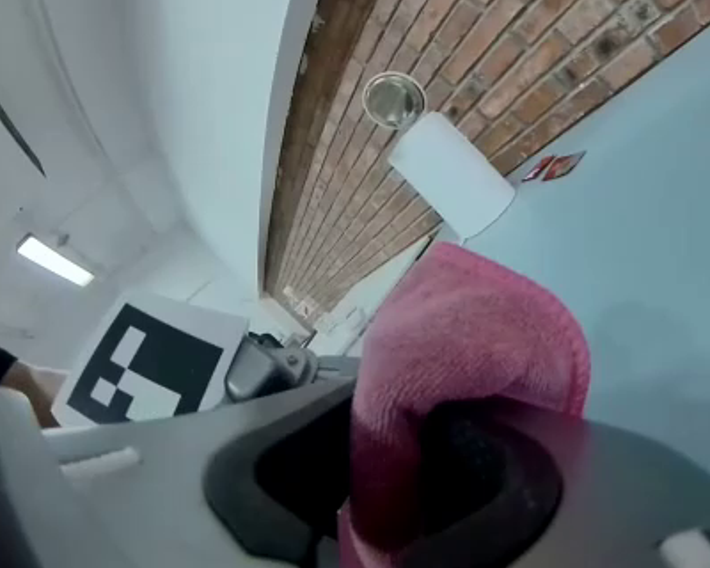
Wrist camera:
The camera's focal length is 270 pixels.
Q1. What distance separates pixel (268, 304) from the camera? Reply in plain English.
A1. Pixel (268, 304) lies at roughly 402.8 cm from the camera.

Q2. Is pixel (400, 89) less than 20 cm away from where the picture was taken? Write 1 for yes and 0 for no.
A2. 0

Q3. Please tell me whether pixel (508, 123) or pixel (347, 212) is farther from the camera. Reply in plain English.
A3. Looking at pixel (508, 123) and pixel (347, 212), the one further back is pixel (347, 212).

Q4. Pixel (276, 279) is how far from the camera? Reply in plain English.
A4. The camera is separated from pixel (276, 279) by 296.9 cm.

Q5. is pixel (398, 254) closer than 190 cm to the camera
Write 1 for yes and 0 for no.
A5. 1

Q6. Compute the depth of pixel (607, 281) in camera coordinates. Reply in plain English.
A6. The camera sees pixel (607, 281) at a depth of 14.1 cm.

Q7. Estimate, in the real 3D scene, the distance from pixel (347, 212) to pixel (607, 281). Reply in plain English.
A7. Pixel (347, 212) and pixel (607, 281) are 107.2 cm apart.

